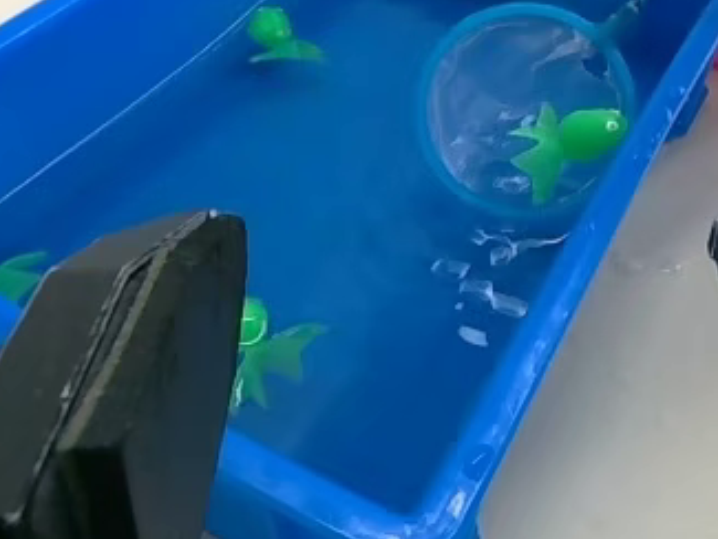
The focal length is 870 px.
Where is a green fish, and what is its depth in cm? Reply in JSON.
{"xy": [586, 133], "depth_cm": 27.5}
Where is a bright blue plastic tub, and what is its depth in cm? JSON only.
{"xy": [111, 107], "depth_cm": 28.4}
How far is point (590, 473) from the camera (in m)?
0.229
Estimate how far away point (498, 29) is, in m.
0.311
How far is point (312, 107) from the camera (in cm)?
31.7
